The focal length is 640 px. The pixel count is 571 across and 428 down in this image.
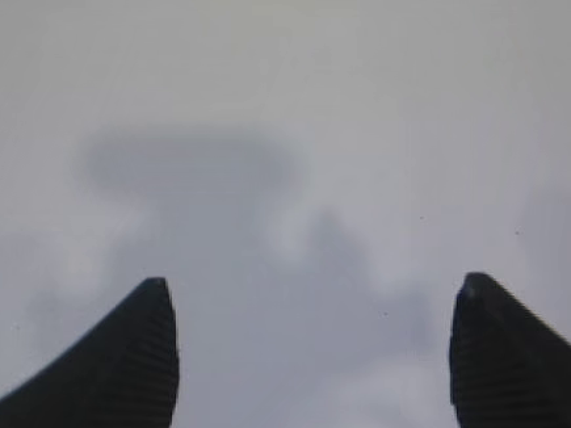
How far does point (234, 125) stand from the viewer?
30.9 cm

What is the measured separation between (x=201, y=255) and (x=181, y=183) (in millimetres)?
36

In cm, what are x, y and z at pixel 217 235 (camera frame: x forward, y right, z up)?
(29.2, -3.0, -0.9)

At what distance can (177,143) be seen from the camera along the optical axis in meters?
0.307

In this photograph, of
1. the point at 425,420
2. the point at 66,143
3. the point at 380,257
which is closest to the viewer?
the point at 425,420

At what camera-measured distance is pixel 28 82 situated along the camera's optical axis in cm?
32.0

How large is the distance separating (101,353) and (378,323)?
198 millimetres

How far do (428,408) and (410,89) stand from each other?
0.147 meters

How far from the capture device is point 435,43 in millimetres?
320

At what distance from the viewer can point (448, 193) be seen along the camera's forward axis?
0.966 ft

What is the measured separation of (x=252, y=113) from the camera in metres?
0.311

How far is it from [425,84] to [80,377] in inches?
10.24

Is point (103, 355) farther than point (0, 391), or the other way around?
point (0, 391)

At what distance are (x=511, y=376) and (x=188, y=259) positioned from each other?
0.693 feet

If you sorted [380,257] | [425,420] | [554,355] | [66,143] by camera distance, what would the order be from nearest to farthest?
[554,355] → [425,420] → [380,257] → [66,143]

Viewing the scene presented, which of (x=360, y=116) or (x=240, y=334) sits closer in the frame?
(x=240, y=334)

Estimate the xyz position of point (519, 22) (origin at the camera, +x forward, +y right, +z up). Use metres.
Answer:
(0.323, 0.121, 0.099)

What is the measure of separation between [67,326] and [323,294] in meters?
0.108

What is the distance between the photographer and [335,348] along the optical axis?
27.5 cm

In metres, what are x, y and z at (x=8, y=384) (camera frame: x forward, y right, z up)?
(0.275, -0.111, -0.068)

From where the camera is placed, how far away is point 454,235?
0.945 ft

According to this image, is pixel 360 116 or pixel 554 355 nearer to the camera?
pixel 554 355

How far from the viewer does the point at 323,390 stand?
270 mm
